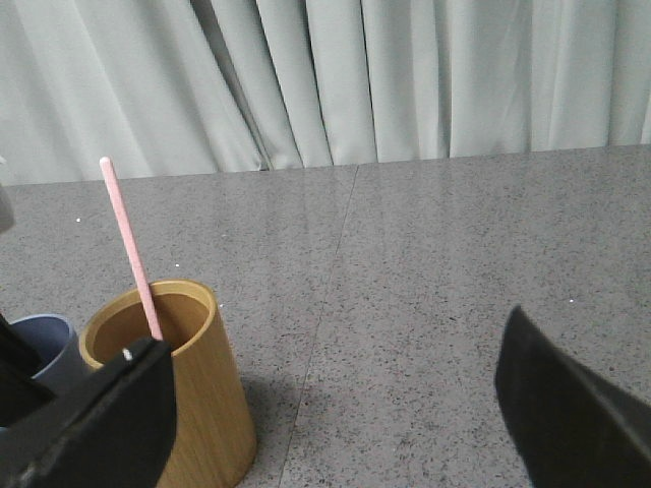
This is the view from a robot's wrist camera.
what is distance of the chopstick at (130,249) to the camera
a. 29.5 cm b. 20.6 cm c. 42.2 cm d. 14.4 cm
a
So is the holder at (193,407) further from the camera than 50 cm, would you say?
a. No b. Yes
a
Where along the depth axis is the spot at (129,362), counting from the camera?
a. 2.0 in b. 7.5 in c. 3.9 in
c
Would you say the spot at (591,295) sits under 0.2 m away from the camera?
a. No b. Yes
a
